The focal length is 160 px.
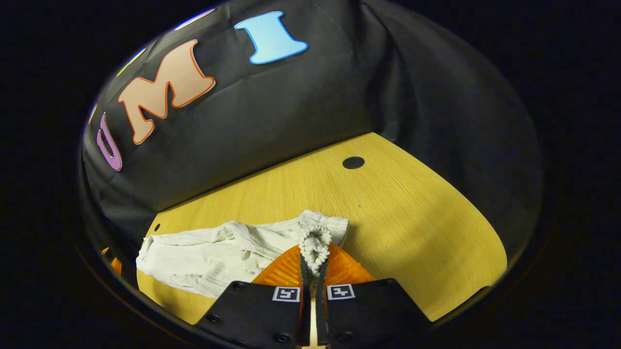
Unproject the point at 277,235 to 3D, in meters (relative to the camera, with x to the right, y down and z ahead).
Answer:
(-0.045, 0.086, 0.190)

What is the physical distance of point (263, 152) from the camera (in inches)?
16.73

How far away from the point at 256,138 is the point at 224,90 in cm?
18.4

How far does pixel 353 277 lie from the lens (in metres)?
0.08

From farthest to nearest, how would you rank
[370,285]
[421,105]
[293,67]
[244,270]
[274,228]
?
[421,105], [293,67], [274,228], [244,270], [370,285]

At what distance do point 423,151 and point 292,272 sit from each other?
1.911 ft

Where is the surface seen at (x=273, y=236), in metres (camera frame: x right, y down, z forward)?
(-0.050, 0.089, 0.190)

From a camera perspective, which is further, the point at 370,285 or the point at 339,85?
the point at 339,85

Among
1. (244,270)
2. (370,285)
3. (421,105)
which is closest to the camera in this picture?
(370,285)

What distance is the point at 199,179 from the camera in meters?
0.43

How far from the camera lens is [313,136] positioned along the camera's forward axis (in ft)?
1.40

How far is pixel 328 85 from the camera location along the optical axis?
334 mm

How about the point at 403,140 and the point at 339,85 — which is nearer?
the point at 339,85

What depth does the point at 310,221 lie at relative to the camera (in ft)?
0.64

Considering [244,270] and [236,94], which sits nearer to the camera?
[244,270]

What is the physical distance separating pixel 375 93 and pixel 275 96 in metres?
0.29

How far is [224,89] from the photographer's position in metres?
0.29

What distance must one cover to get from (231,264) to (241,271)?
1.03 inches

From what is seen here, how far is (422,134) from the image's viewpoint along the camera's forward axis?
0.43 metres

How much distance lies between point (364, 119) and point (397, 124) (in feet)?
0.47

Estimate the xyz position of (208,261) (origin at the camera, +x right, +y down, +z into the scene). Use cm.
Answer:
(-17.1, 15.7, 18.2)

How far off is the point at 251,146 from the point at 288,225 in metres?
0.29

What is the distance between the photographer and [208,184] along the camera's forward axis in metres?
0.45
